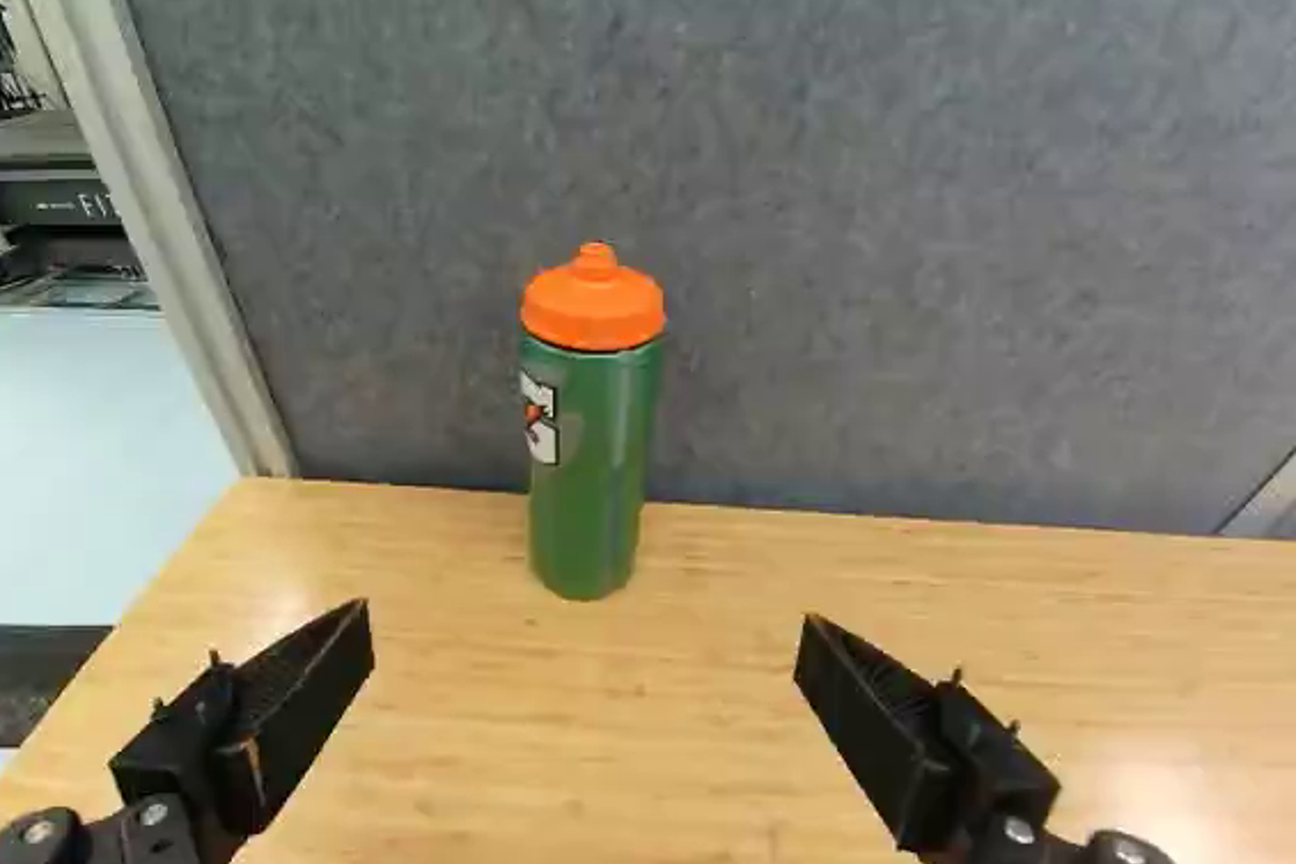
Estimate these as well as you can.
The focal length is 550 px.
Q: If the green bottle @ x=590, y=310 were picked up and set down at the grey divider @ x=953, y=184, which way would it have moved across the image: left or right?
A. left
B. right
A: B
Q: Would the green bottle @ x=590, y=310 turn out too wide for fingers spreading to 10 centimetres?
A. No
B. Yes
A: A
